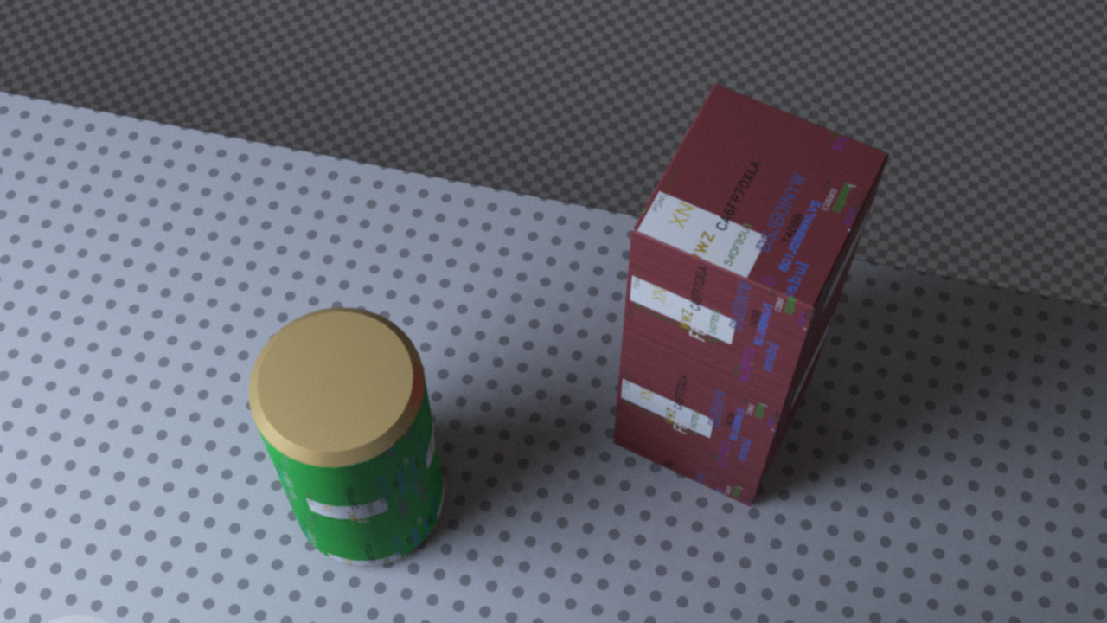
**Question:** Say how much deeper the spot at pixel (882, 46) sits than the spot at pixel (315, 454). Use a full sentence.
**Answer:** The spot at pixel (882, 46) is more remote from the camera than the spot at pixel (315, 454) by 115.3 centimetres.

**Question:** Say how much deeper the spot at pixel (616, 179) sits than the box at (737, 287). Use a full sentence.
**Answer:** The spot at pixel (616, 179) is more remote from the camera than the box at (737, 287) by 110.5 centimetres.

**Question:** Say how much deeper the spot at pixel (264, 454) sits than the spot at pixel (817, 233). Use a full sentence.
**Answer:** The spot at pixel (264, 454) is more remote from the camera than the spot at pixel (817, 233) by 16.4 centimetres.

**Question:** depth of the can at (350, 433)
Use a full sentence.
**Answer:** In camera coordinates, the can at (350, 433) has a depth of 56.0 centimetres.

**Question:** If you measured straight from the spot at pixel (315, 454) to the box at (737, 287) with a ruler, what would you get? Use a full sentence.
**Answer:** Measured point to point, the spot at pixel (315, 454) and the box at (737, 287) are 16.5 centimetres apart.

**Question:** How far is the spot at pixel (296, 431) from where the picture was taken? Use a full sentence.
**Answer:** The picture puts the spot at pixel (296, 431) at a depth of 56.0 centimetres.

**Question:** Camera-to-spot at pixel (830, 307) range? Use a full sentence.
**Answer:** The scene depth at the spot at pixel (830, 307) is 60.1 centimetres.

